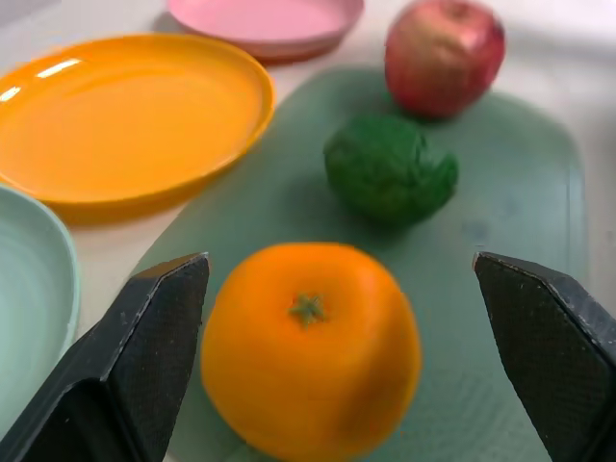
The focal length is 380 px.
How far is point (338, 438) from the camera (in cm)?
9.9
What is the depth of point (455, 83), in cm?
23.6
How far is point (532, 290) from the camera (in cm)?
7.5
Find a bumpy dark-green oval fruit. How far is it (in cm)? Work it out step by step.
Pixel: (388, 172)
Edges: (341, 129), (434, 211)
Size in the image = √((434 − 341)² + (211 − 129)²) = 124 px
Actual size ≈ 6.1 cm
Depth = focal length × actual size ÷ size in the image = 380 × 6.1 ÷ 124 = 18.7 cm
